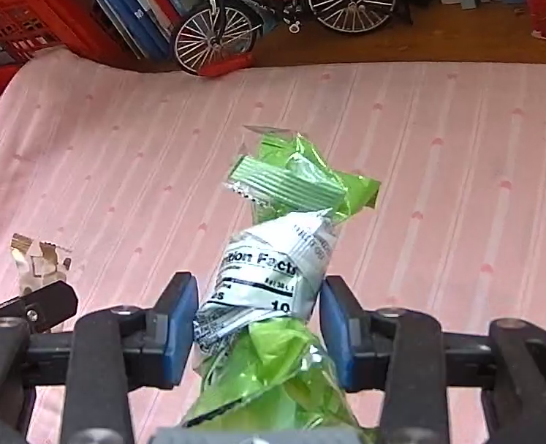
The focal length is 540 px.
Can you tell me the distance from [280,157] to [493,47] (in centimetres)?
23.4

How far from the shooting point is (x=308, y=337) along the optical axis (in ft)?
0.392

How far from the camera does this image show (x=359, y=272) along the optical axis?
289 mm

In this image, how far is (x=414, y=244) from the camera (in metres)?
0.283

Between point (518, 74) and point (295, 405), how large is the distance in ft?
0.886

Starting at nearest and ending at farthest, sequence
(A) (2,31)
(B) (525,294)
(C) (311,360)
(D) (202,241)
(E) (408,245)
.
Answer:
(C) (311,360)
(B) (525,294)
(E) (408,245)
(D) (202,241)
(A) (2,31)

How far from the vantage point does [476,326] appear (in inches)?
9.79

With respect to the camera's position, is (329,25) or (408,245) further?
(329,25)

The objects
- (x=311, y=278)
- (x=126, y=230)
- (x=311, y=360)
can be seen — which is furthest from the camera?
(x=126, y=230)

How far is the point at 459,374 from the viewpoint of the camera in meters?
0.087

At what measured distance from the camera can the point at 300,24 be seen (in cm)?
40.9

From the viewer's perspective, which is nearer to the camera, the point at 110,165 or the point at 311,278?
the point at 311,278

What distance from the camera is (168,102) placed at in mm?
425

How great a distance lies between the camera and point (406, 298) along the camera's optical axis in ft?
0.889

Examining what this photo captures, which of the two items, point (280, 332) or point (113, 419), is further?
point (280, 332)

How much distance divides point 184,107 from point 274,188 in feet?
0.913

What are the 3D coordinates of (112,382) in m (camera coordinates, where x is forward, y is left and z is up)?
(0.074, 0.023, -0.024)

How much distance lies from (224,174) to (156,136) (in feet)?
0.271

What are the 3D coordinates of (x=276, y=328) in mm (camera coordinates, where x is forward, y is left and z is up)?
(122, -1, -24)

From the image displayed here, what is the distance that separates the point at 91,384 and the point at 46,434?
300mm

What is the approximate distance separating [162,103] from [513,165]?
0.900 ft

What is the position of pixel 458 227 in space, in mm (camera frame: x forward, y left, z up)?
(276, -98, -5)

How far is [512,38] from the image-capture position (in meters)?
0.319
